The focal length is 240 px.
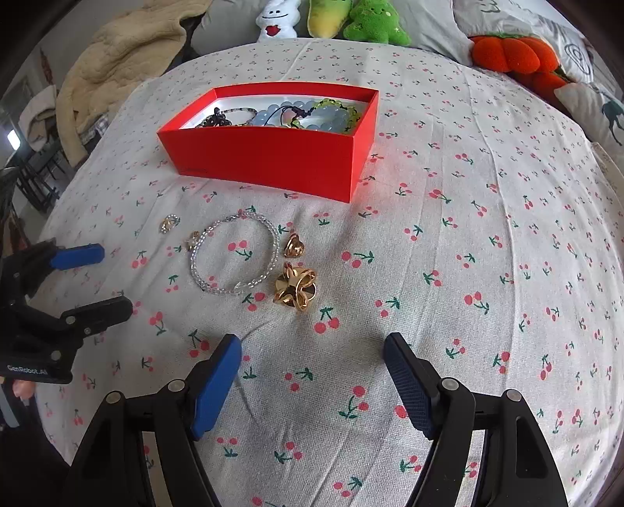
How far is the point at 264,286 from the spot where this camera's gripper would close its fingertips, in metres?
0.043

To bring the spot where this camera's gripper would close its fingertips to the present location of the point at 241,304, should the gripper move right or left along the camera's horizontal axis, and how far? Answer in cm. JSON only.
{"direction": "left", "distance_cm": 4.3}

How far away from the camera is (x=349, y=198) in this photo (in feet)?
0.531

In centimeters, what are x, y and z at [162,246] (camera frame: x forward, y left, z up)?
(16.2, 11.9, 2.2)

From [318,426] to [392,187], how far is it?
0.165m

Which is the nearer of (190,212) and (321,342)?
(321,342)

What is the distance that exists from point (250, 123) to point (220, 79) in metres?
0.307

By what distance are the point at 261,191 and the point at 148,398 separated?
0.157 meters

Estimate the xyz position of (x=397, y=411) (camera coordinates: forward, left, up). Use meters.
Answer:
(0.096, -0.040, -0.065)

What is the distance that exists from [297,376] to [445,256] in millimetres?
113

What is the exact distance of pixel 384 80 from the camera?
0.825 ft

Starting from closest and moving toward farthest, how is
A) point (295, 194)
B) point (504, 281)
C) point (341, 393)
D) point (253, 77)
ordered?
point (341, 393), point (504, 281), point (295, 194), point (253, 77)

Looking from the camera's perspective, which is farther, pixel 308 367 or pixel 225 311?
pixel 225 311

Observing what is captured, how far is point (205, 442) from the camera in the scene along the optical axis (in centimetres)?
9.2

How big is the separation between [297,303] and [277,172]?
97 millimetres

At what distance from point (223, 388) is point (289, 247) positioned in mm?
93

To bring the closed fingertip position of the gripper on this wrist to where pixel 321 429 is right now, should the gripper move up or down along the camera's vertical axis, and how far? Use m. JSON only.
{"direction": "down", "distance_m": 0.035}

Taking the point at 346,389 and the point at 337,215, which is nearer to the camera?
the point at 346,389

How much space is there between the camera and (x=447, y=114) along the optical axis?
0.223 meters

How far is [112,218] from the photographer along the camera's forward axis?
0.608 feet

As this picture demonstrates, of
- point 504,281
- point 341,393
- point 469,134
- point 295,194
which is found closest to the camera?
point 341,393

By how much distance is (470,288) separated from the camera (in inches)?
4.87

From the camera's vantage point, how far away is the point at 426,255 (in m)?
0.137

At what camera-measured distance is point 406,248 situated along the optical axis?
0.140 m

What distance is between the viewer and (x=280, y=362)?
0.115 meters

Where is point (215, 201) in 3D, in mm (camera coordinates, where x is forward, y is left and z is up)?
(175, 79, 59)

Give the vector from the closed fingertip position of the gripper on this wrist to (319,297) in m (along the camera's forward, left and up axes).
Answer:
(0.004, -0.002, 0.024)
